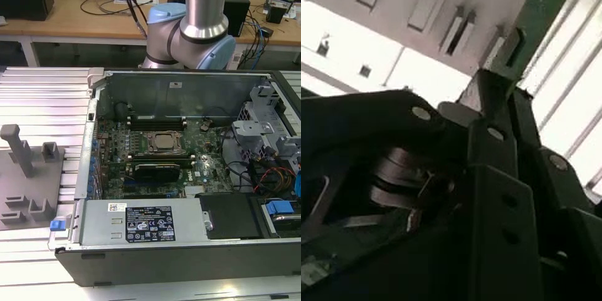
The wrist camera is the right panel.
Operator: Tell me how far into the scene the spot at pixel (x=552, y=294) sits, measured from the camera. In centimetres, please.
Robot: I'd say 8.7 centimetres.
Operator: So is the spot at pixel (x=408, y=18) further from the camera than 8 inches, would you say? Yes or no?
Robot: yes
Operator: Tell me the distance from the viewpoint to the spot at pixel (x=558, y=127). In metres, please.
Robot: Somewhere near 0.445 metres.
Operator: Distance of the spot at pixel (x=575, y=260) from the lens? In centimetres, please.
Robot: About 9.3 centimetres from the camera.
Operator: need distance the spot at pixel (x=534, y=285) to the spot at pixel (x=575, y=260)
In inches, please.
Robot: Estimated: 0.8 inches.
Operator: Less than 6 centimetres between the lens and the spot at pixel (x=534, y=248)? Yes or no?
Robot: no
